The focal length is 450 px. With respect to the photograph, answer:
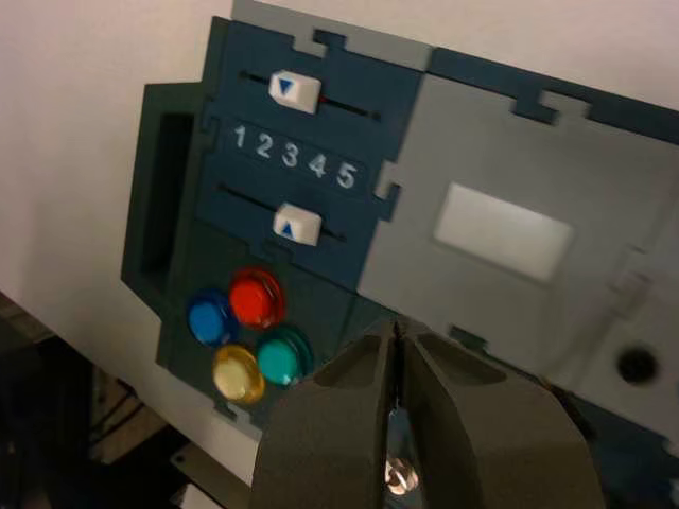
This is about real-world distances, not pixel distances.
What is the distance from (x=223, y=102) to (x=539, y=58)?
148 mm

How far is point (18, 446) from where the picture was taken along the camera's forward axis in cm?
33.6

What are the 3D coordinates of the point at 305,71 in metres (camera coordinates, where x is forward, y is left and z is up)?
(0.201, 0.015, 0.081)

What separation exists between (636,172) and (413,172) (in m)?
0.082

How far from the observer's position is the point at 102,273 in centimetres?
42.3

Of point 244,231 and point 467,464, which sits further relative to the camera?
point 244,231

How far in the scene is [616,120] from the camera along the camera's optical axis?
5.96 inches

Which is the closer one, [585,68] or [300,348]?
[585,68]

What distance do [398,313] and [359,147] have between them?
0.076 metres

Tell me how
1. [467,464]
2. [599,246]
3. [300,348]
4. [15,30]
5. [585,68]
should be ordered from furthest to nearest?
1. [15,30]
2. [300,348]
3. [585,68]
4. [599,246]
5. [467,464]

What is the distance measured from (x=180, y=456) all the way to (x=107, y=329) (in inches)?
8.47

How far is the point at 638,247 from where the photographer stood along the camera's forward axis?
0.156 metres

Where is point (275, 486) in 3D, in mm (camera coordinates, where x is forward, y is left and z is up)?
(70, 10, -36)

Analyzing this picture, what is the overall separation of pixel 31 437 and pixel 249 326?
23.2 centimetres

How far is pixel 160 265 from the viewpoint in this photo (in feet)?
0.919

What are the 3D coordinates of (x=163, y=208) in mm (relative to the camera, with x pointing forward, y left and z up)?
(267, 101, 27)

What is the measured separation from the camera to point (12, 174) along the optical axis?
1.513 feet

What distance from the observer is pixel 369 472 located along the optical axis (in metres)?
0.069

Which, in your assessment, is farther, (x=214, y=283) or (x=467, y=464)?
(x=214, y=283)

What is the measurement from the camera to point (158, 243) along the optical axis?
27.5 centimetres

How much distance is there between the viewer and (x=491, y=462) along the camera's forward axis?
6.8cm

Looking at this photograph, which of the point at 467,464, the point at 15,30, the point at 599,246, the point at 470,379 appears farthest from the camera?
the point at 15,30

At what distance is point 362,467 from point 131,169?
0.374 m
